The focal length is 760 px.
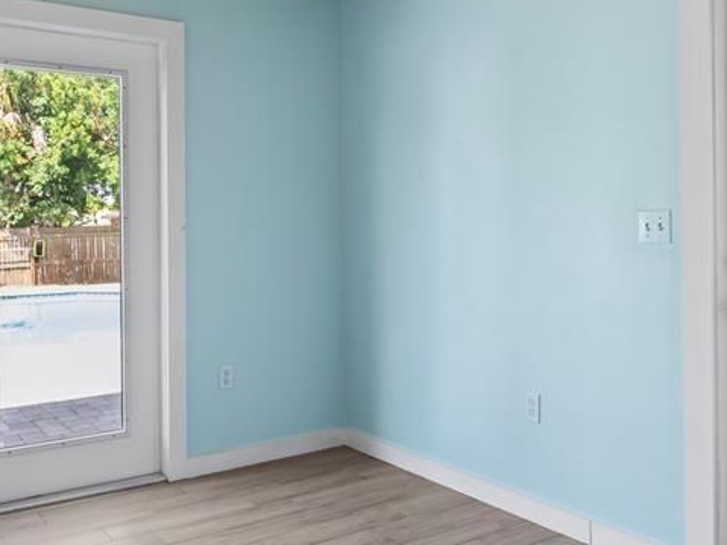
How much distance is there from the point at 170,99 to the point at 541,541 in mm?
2459

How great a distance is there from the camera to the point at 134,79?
135 inches

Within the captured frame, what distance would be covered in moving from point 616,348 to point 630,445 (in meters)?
0.34

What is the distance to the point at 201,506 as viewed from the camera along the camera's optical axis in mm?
3177

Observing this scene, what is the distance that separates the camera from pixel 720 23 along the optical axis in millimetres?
2486

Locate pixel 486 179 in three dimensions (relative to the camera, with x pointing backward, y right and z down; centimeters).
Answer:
(-328, 51, -39)

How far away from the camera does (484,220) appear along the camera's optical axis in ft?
10.8

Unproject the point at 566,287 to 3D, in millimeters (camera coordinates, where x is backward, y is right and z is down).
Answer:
(-2959, 764, 60)

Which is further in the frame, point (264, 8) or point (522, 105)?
point (264, 8)

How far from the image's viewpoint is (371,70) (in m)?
3.88

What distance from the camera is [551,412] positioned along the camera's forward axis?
119 inches

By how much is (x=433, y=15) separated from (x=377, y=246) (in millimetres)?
1132

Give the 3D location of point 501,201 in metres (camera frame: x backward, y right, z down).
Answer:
(-3.21, 0.56, -0.29)

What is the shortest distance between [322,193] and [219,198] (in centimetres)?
61

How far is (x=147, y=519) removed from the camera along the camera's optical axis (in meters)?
3.01

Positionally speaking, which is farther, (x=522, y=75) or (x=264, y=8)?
(x=264, y=8)

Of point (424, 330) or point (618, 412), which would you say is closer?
point (618, 412)

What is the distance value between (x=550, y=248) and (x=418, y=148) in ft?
2.99

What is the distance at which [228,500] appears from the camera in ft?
10.7

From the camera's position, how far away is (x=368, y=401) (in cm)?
398

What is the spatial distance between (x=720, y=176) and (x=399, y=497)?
1.81 metres
